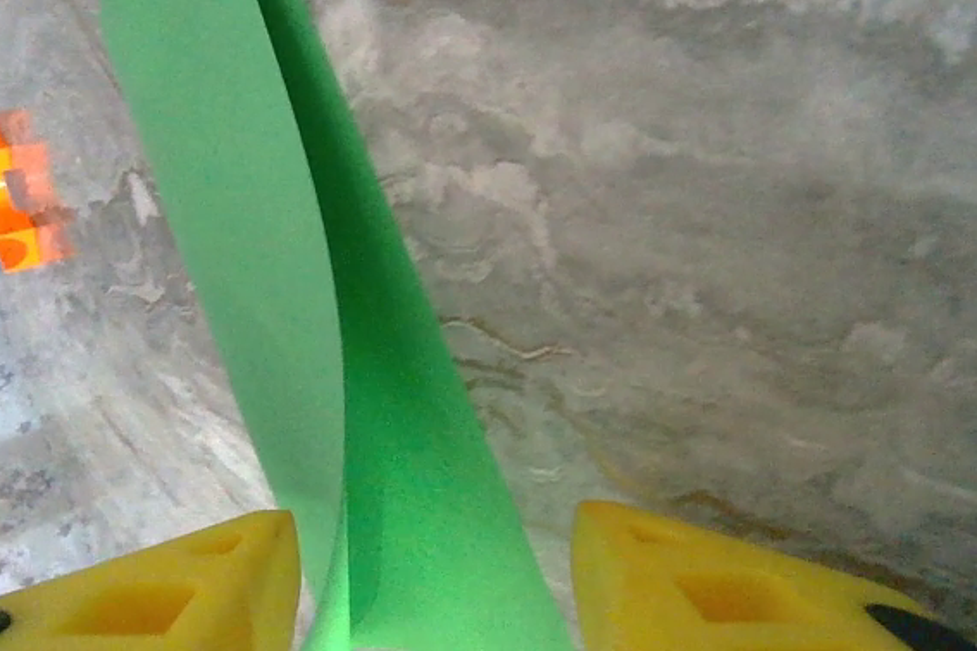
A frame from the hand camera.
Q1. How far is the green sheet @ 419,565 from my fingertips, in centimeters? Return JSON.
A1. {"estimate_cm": 6.7}

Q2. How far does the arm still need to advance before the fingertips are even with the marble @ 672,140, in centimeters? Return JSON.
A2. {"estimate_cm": 0.8}

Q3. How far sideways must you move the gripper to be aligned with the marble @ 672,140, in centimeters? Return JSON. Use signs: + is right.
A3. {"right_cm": 2.7}

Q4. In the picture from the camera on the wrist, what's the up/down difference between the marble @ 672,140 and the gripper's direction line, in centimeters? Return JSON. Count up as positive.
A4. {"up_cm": 5.4}

